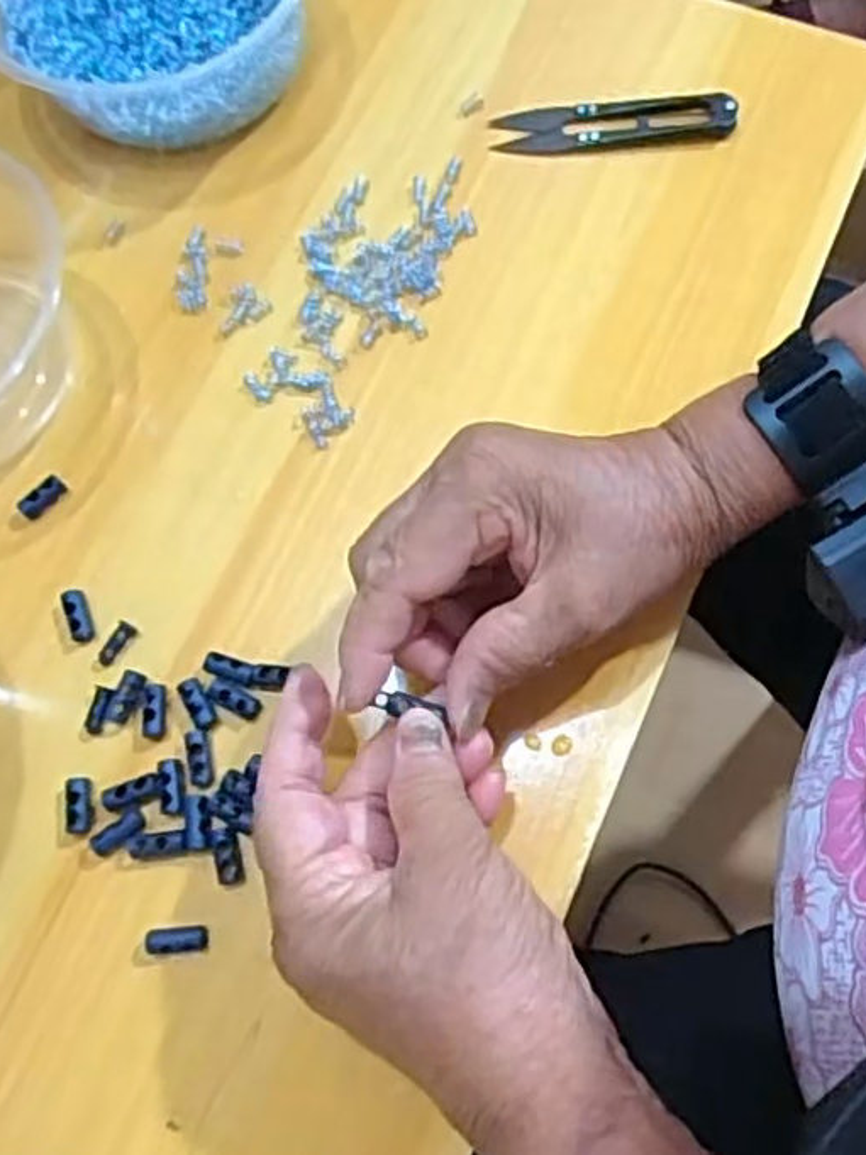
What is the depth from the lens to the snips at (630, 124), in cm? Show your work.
Edges: (491, 129), (739, 109)
True size across the line of sight ≈ 10.6 cm
Size in the image = sqrt((739 - 491)^2 + (129 - 109)^2) = 249 px
Focal length ≈ 1030 px
Distance from the camera = focal length * true size / size in the image = 1030 * 10.6 / 249 = 43.8 cm
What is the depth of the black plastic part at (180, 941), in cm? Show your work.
Edges: (143, 943), (209, 938)
True size across the line of sight ≈ 2.2 cm
Size in the image = sqrt((209 - 143)^2 + (943 - 938)^2) = 66 px
Distance from the camera = focal length * true size / size in the image = 1030 * 2.2 / 66 = 34.3 cm
